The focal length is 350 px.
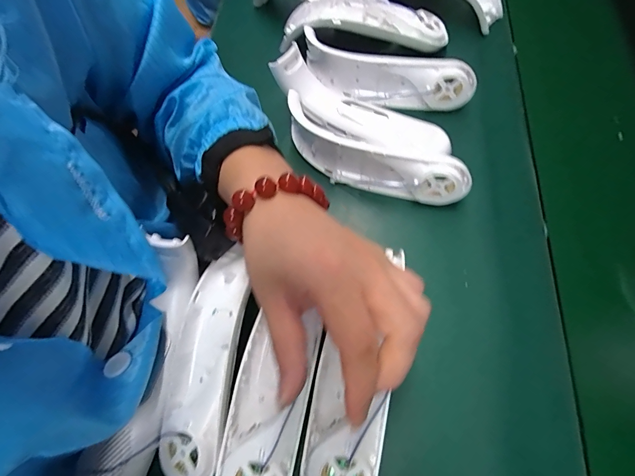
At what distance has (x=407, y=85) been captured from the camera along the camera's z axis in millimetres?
378

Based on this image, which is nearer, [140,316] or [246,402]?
[246,402]

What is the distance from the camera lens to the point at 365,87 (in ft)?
1.31

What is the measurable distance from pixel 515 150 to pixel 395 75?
0.15m

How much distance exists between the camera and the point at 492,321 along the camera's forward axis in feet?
0.99

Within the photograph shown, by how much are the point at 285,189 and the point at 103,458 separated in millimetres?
232

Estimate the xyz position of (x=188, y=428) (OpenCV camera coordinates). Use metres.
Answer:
(-0.092, 0.135, 0.248)

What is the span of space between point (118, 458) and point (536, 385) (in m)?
0.32

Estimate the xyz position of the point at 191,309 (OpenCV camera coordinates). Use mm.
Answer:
(-103, 59, 286)

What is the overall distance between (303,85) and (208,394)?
318mm

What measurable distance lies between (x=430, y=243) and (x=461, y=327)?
8.1cm

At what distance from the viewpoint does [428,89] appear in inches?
14.56

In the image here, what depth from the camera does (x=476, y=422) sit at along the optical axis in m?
0.29

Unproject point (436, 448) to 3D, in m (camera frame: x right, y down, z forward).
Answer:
(0.098, 0.173, 0.288)

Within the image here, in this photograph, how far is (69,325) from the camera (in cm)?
21.8

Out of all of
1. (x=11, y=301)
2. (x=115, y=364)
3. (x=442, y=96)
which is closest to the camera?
(x=11, y=301)

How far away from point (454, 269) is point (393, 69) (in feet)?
0.71

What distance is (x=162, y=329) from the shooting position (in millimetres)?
280

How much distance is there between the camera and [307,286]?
0.601 ft

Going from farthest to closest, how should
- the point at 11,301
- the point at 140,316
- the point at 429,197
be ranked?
the point at 429,197 → the point at 140,316 → the point at 11,301

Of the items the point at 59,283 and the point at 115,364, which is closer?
the point at 59,283

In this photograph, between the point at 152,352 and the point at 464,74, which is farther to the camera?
the point at 464,74

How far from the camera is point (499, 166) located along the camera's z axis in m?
0.35
